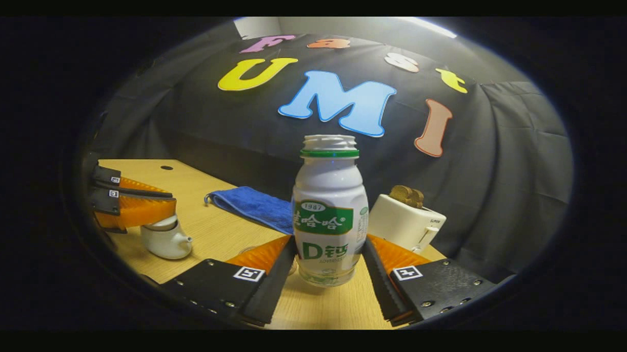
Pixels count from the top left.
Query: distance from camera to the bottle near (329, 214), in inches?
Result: Around 3.8 inches.
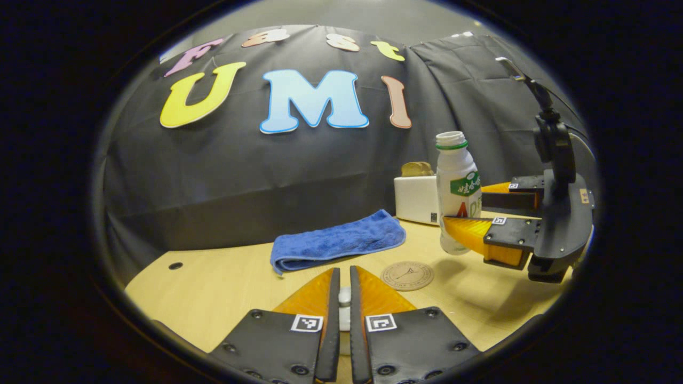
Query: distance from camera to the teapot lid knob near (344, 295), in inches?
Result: Around 3.6 inches.
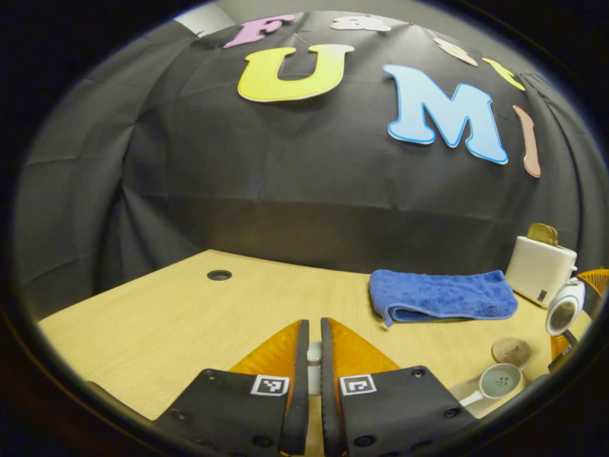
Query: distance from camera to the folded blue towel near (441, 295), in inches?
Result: Around 12.2 inches.
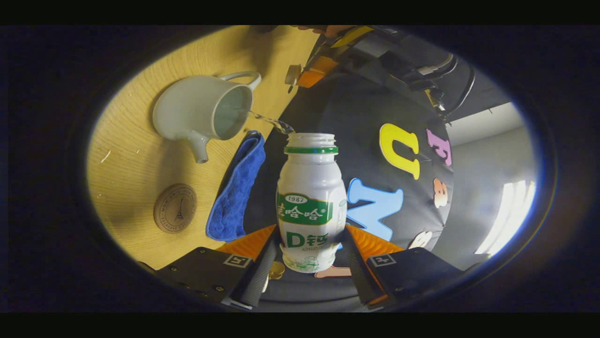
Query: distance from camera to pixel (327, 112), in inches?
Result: Around 20.5 inches.
